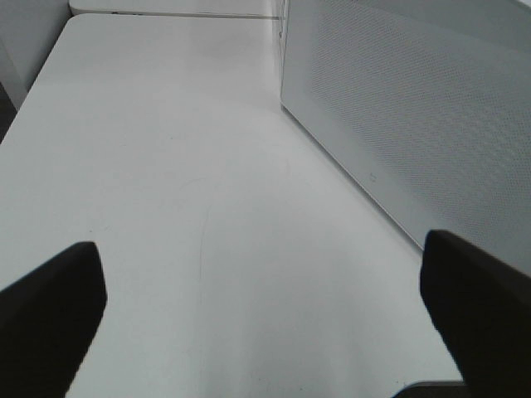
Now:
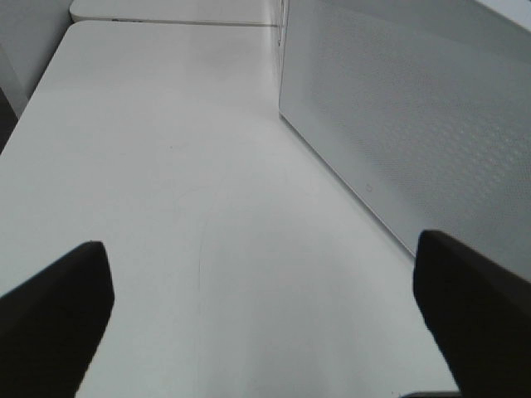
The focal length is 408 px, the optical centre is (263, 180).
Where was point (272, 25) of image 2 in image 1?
[273, 17]
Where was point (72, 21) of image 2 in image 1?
[72, 14]
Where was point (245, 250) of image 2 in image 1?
[248, 242]
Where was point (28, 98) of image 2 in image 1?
[27, 90]
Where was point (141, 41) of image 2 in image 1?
[141, 33]
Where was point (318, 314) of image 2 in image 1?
[322, 306]
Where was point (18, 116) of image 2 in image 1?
[17, 108]
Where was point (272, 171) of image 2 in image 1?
[274, 163]
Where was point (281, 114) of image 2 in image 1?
[283, 106]
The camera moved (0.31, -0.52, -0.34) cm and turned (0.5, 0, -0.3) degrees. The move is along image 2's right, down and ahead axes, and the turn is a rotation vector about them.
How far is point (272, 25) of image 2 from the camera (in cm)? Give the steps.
In image 1: (273, 17)
Lens distortion: small
Without the rotation = (273, 17) rotated by (-0.5, 0, 0.3) degrees = (274, 21)
Disparity in y = 21 − 25 = -4 px, too small to triangulate
Estimated depth ≈ 69.8 cm
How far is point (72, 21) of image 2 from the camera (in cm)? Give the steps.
In image 1: (72, 14)
Lens distortion: small
Without the rotation = (72, 14) rotated by (-0.5, 0, 0.3) degrees = (74, 17)
Disparity in y = 17 − 21 = -4 px, too small to triangulate
Estimated depth ≈ 69.3 cm
